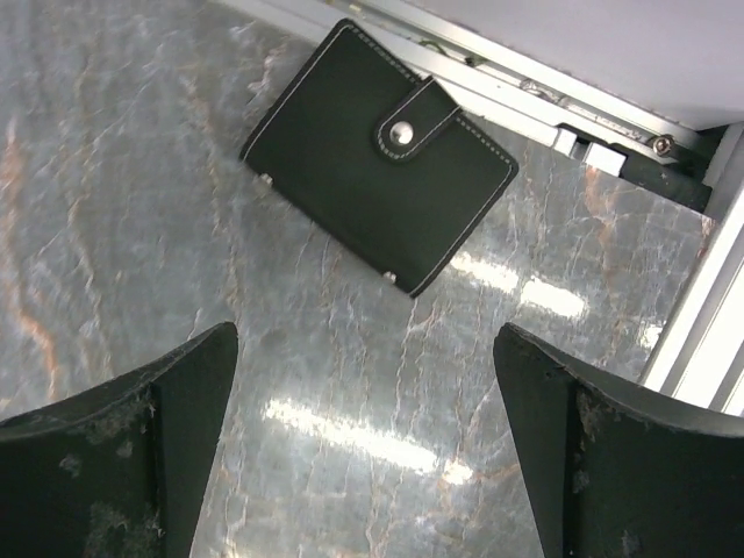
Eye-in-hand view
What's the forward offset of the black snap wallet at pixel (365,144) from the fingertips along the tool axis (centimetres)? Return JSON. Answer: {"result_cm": 9.4}
